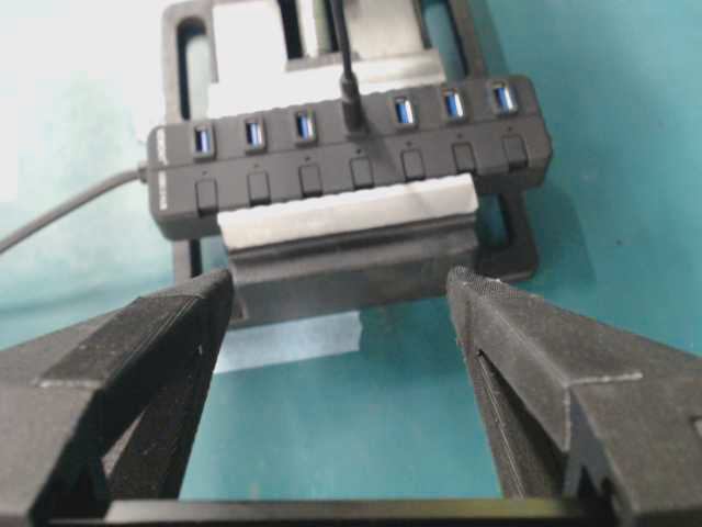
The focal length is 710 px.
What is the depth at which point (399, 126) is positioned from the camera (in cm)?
29.0

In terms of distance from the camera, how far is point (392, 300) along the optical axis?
312 millimetres

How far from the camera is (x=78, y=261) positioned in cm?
33.7

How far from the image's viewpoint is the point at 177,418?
124 mm

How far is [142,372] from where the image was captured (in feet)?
0.316

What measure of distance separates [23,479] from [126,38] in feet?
1.204

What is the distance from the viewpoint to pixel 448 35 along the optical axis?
37.9 cm

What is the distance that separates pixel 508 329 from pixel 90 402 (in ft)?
0.197

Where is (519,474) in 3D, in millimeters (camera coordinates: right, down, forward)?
(29, 34, 120)

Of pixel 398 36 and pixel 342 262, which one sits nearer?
pixel 342 262

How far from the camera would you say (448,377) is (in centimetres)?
30.3

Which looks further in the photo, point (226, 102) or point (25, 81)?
point (25, 81)

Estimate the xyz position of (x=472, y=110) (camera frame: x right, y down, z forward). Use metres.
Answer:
(0.052, -0.067, 0.294)

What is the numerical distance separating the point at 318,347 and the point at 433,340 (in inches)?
1.98

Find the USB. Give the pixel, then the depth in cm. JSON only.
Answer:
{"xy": [353, 109], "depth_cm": 28.1}

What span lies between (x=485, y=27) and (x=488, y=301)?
0.297 m

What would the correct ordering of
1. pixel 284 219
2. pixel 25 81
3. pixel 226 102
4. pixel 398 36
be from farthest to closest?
1. pixel 25 81
2. pixel 398 36
3. pixel 226 102
4. pixel 284 219

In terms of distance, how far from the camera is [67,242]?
0.342 metres
